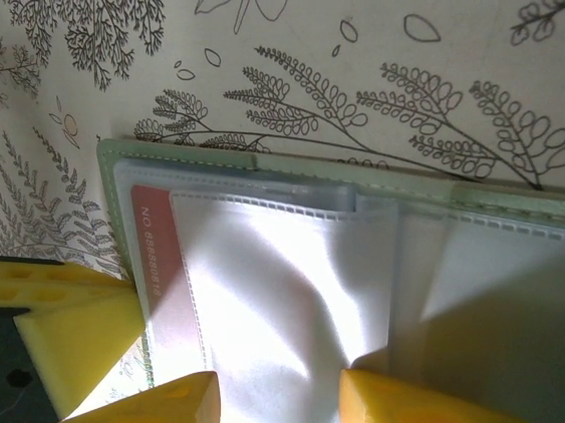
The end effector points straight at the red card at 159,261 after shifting 3.6cm to the left and 1.7cm up.
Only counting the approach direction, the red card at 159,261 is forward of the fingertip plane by 3.3cm.
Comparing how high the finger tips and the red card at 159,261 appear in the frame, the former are lower.
